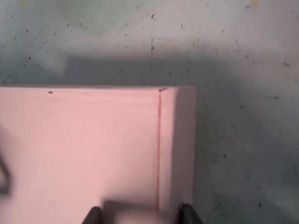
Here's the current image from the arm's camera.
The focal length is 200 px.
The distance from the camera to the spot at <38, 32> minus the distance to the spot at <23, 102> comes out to 4.6 in.
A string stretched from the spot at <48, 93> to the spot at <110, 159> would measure 2.1 in.
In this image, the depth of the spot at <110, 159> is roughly 3.7 in.
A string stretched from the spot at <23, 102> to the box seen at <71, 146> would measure 1.9 in.
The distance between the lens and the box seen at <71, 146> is 4.1 in.
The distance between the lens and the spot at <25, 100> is 4.7 in.
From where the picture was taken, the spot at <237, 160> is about 4.8 in away.
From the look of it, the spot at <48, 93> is 4.4 in from the camera.
